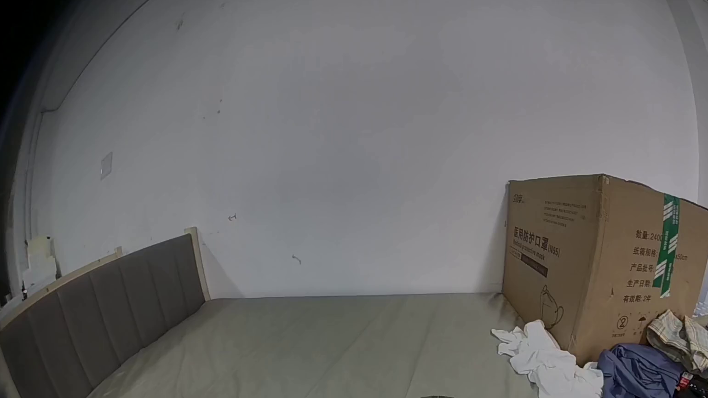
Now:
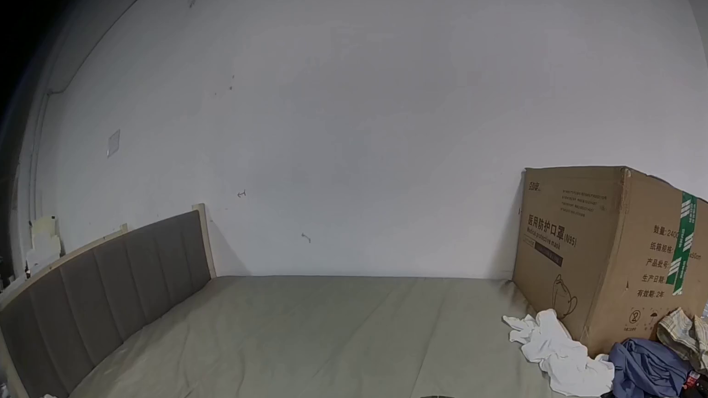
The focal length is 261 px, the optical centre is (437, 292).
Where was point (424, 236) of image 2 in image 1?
[412, 253]
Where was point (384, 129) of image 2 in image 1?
[368, 149]
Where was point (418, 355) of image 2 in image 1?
[407, 372]
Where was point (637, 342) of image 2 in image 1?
[627, 347]
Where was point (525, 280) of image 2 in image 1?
[514, 292]
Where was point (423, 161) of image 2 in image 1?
[408, 180]
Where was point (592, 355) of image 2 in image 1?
[581, 364]
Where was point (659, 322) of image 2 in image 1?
[648, 326]
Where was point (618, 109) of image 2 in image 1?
[599, 115]
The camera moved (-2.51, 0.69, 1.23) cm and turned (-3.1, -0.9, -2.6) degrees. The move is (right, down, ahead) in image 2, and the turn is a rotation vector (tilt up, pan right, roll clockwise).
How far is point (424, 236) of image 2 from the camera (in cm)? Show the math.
Same point in image 1: (412, 253)
Lens distortion: small
Without the rotation = (412, 253) rotated by (3.1, 0.9, 2.6) degrees = (418, 237)
Disparity in x = 418 - 424 = -6 px, too small to triangulate
Depth by eye ≈ 108.2 cm
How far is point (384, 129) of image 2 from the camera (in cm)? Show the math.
Same point in image 1: (368, 149)
Lens distortion: too large to triangulate
Depth by eye ≈ 89.2 cm
